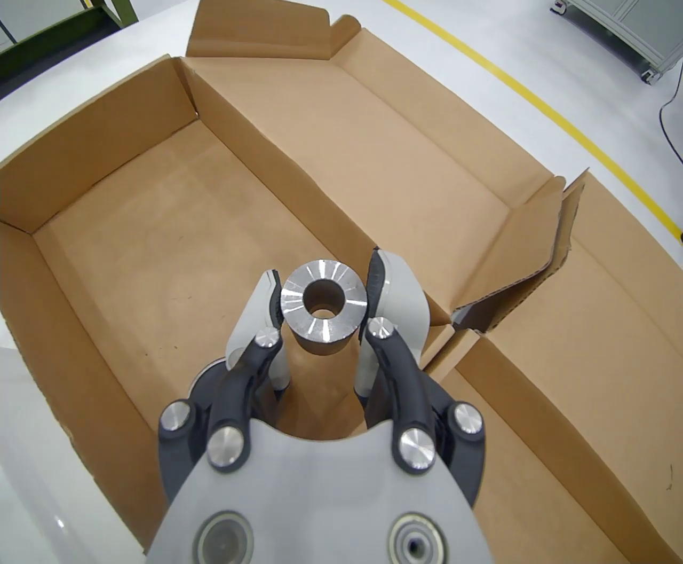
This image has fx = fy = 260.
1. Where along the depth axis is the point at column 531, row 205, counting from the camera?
Its depth is about 24.8 centimetres.
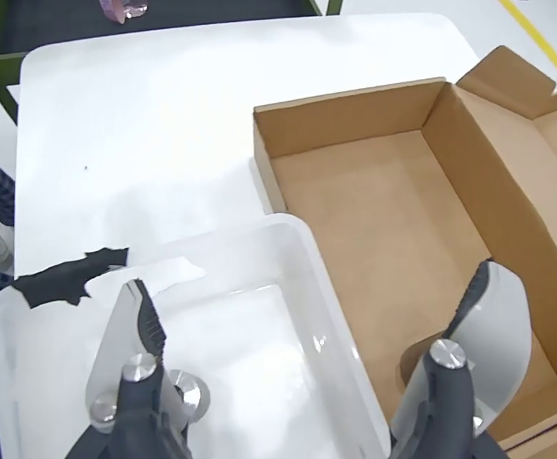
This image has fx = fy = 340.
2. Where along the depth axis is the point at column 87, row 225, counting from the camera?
Its depth is about 33.3 centimetres.
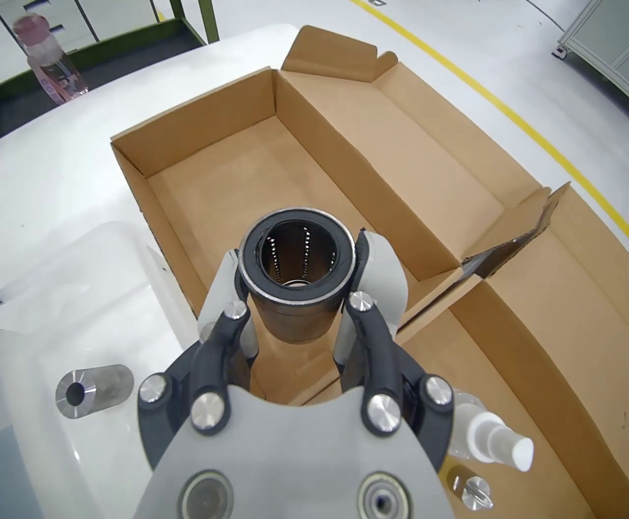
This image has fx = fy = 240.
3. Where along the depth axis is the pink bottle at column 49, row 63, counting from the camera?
Its depth is about 53.5 centimetres.
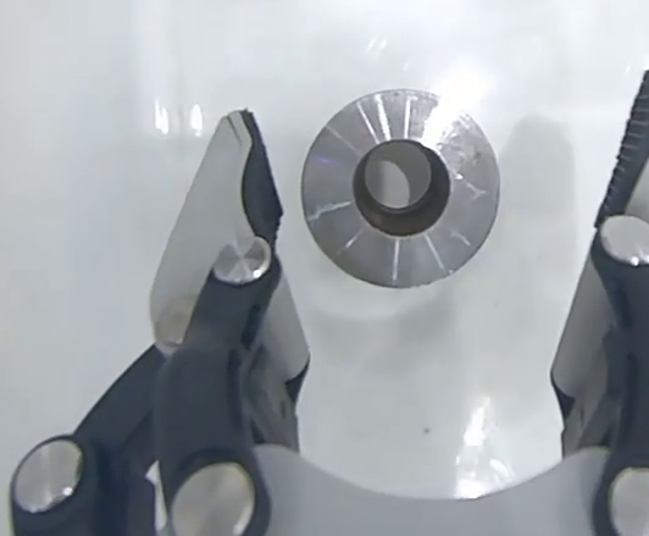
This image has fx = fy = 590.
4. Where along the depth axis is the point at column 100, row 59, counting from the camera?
Its depth is about 15.8 centimetres.
